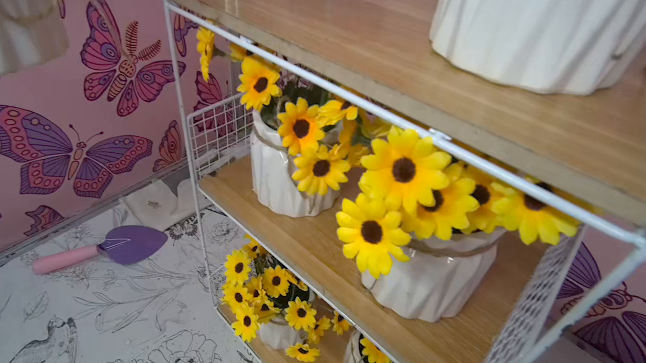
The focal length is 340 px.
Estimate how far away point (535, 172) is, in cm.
12.1
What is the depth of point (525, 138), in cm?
12.5
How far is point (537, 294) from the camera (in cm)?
21.8
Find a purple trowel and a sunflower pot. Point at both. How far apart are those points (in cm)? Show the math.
Purple trowel: pixel (133, 242), depth ≈ 60.4 cm
Sunflower pot: pixel (427, 287), depth ≈ 22.3 cm
Offset across the image ≈ 36.4 cm
Depth offset = 60.4 - 22.3 = 38.1 cm
Total distance = √(offset across the image² + depth offset²) = √(36.4² + 38.1²) = 52.7 cm
